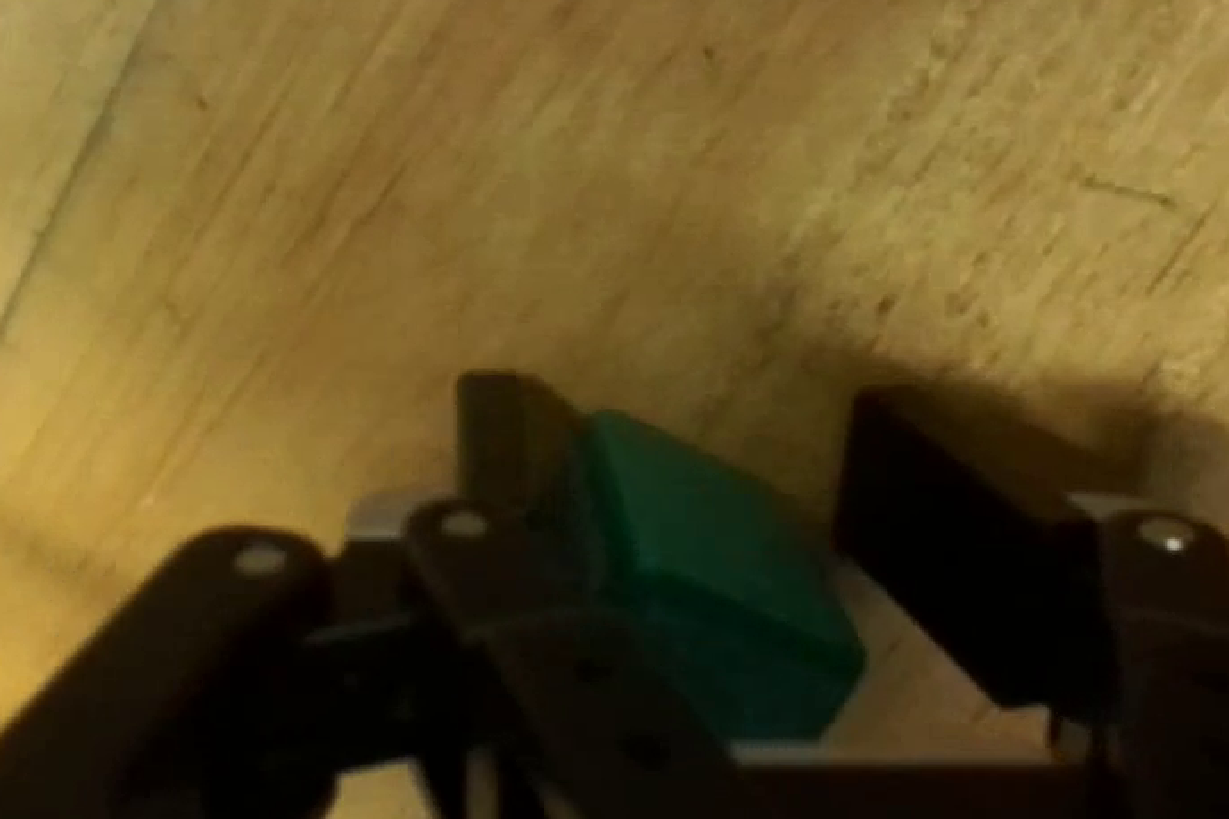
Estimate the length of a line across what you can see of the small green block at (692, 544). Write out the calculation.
True span ≈ 4.5 cm
Endpoints: (590, 415), (832, 721)
Span in pixels = sqrt((832 - 590)^2 + (721 - 415)^2) = 390 px
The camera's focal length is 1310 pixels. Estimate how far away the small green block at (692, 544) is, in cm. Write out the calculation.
Depth = focal length * true span / span in pixels = 1310 * 4.5 / 390 = 15.1 cm
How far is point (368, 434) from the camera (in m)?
0.177
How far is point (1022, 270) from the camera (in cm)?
16.3
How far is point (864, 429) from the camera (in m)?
0.161
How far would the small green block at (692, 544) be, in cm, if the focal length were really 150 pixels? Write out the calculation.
Depth = focal length * true span / span in pixels = 150 * 4.5 / 390 = 1.7 cm
